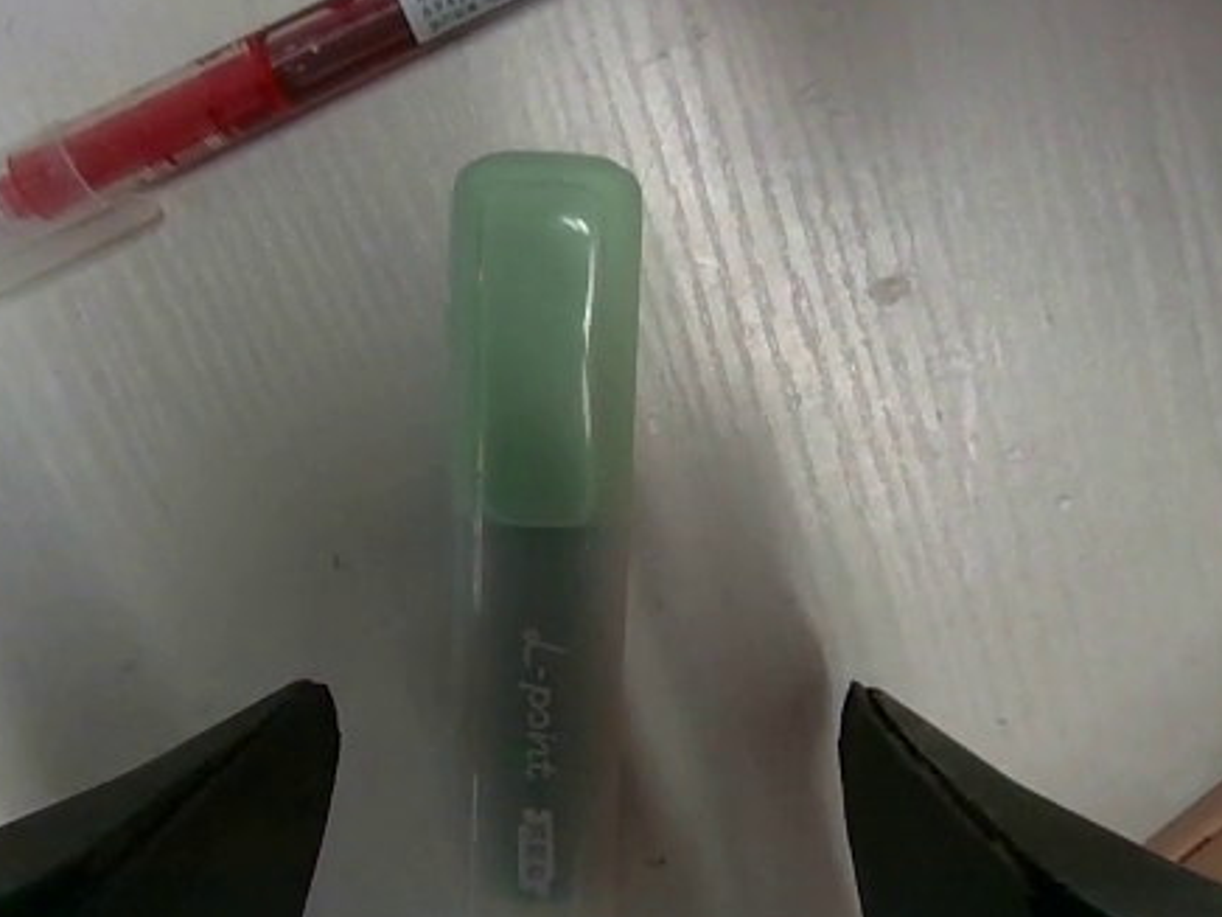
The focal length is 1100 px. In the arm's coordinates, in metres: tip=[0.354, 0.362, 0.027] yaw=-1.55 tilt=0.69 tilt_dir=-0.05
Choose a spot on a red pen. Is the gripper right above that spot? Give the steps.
Red pen: at (43, 206)
Spot straight below the gripper: (585, 710)
Offset right in the image ~ -0.070 m
Offset up in the image ~ 0.065 m
Image right, in the arm's axes = (cos(yaw), sin(yaw)) = (cos(-1.55), sin(-1.55)) = (0.021, -1.000)
Image up, in the arm's axes = (-sin(yaw), cos(yaw)) = (1.000, 0.021)
Move = offset right * image right + offset up * image up = -0.070 * (0.021, -1.000) + 0.065 * (1.000, 0.021) = (0.064, 0.071) m
Target = tip + move = (0.354, 0.362) + (0.064, 0.071) = (0.418, 0.433) m
Length of the move = sqrt(0.064**2 + 0.071**2) = 0.096 m
Lined up (within 0.02 m)? 0.096 >= 0.02, so no
